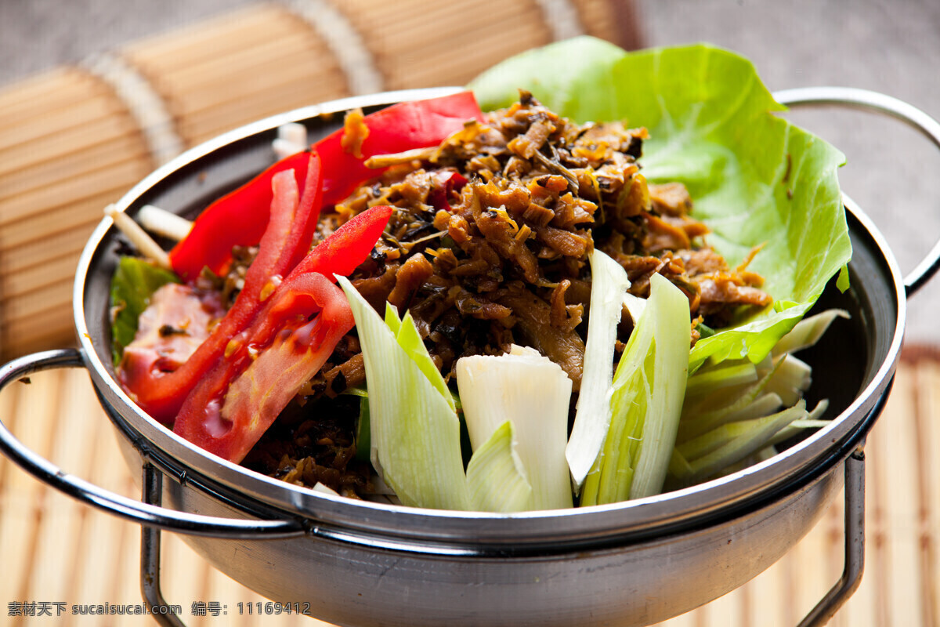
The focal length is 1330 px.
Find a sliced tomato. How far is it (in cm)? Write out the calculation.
Pixel: (266, 367)
Edge pixels: (198, 444), (335, 287)
Apparent size = √((335 − 198)² + (444 − 287)²) = 208 px
Actual size ≈ 4.7 cm
Depth = focal length × actual size ÷ apparent size = 1330 × 4.7 ÷ 208 = 30.1 cm
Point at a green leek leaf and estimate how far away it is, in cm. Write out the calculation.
Pixel: (408, 414)
Edge pixels: (342, 277), (442, 508)
Apparent size = √((442 − 342)² + (508 − 277)²) = 252 px
Actual size ≈ 5.3 cm
Depth = focal length × actual size ÷ apparent size = 1330 × 5.3 ÷ 252 = 28.0 cm
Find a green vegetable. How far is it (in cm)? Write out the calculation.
Pixel: (709, 161)
Edge pixels: (568, 39), (844, 288)
Apparent size = √((844 − 568)² + (288 − 39)²) = 372 px
Actual size ≈ 10.5 cm
Depth = focal length × actual size ÷ apparent size = 1330 × 10.5 ÷ 372 = 37.5 cm
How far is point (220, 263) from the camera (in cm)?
35.4
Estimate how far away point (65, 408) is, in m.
0.45
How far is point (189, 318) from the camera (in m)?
0.34
